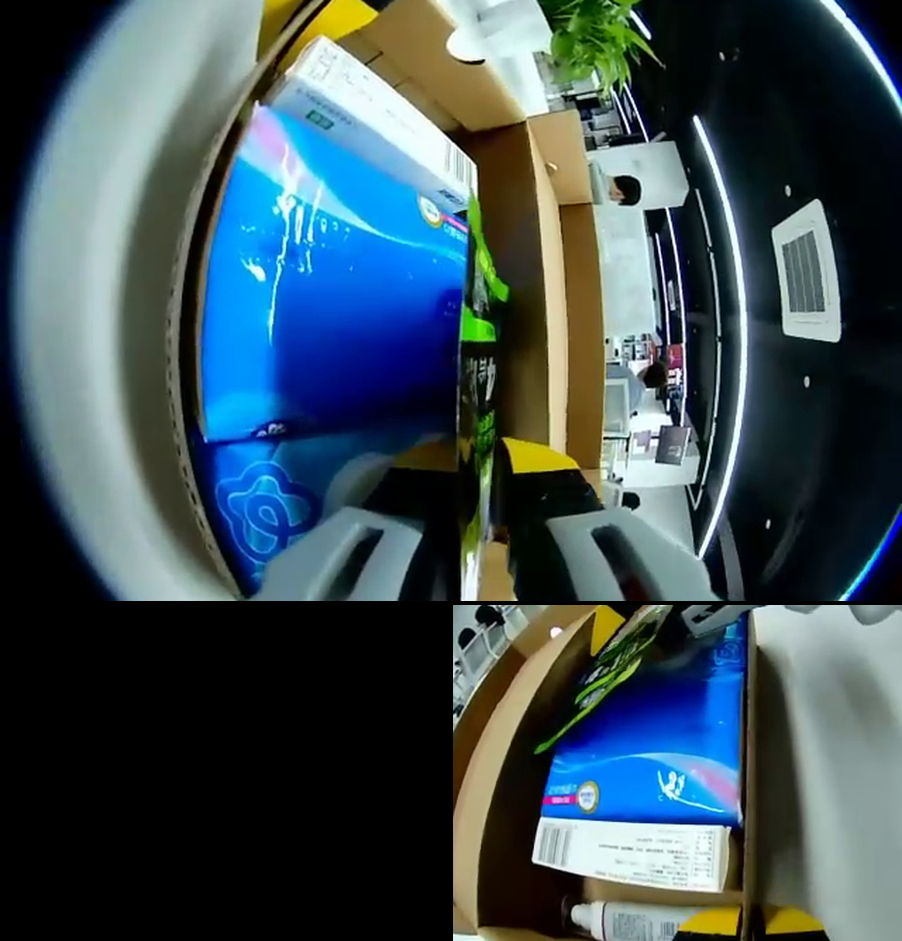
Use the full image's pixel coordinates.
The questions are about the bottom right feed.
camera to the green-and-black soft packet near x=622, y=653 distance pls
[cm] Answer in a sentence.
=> In this image, the depth of the green-and-black soft packet near x=622, y=653 is roughly 15.9 cm.
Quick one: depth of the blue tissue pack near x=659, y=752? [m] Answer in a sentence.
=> The z-distance from the camera to the blue tissue pack near x=659, y=752 is 0.139 m.
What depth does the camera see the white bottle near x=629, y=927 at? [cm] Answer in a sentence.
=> The distance between the lens and the white bottle near x=629, y=927 is 13.0 cm.
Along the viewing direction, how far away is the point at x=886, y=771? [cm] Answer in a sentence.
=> The distance between the lens and the point at x=886, y=771 is 14.4 cm.
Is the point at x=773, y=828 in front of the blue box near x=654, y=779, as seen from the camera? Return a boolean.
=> False
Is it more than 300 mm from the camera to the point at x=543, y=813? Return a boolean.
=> False
